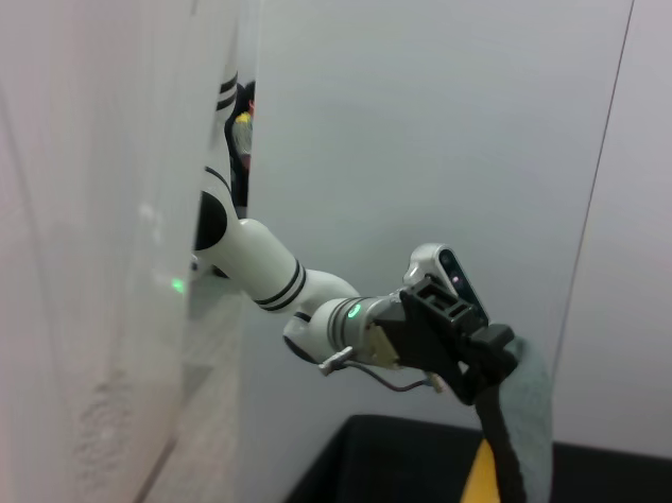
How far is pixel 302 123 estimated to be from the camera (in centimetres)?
74.3

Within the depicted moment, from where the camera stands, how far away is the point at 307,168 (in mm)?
757

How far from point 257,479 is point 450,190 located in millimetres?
461

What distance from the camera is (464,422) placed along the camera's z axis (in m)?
0.816

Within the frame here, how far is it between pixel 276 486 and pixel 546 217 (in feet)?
1.626

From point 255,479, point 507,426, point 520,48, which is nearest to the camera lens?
point 507,426

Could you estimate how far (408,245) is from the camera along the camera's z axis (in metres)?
0.773

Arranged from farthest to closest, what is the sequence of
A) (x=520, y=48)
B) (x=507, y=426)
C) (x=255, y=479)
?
1. (x=255, y=479)
2. (x=520, y=48)
3. (x=507, y=426)

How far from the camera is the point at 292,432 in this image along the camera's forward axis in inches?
33.25

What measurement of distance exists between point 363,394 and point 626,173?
410mm

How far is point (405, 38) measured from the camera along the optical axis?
710 millimetres

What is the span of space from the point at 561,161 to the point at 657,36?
16.1cm

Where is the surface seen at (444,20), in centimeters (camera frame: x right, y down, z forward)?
(11.8, -25.1, 70.2)

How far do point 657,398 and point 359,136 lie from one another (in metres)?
0.490

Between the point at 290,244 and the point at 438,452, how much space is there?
306 mm

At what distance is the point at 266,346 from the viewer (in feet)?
2.685

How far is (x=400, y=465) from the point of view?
77.2 cm

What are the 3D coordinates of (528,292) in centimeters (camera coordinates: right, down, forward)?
(23.2, 4.9, 77.6)

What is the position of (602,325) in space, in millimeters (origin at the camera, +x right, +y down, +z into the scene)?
(323, 89, 781)

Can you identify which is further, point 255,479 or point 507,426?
point 255,479

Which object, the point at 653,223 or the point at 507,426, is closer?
the point at 507,426

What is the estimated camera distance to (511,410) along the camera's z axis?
438mm
